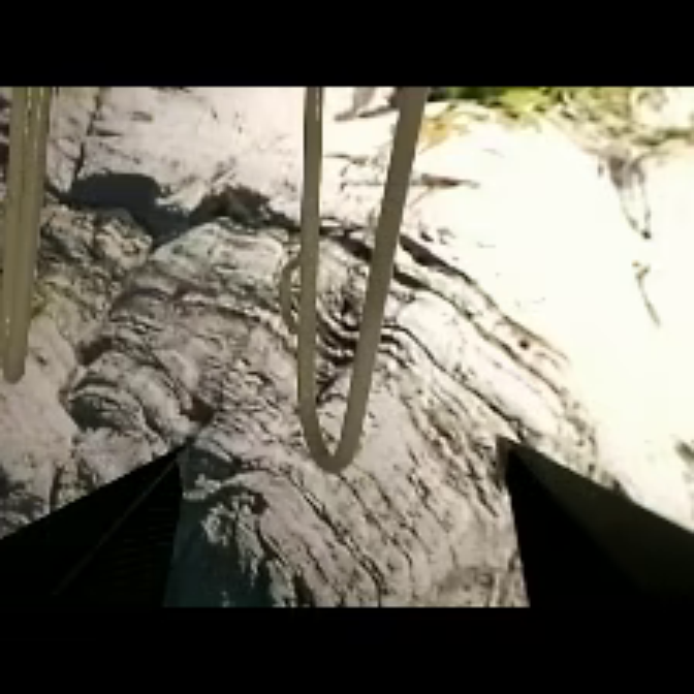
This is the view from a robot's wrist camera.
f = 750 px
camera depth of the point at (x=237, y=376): 0.297 m
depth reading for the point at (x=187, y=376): 0.304 m
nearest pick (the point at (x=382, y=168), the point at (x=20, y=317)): the point at (x=382, y=168)
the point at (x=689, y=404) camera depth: 0.244 m
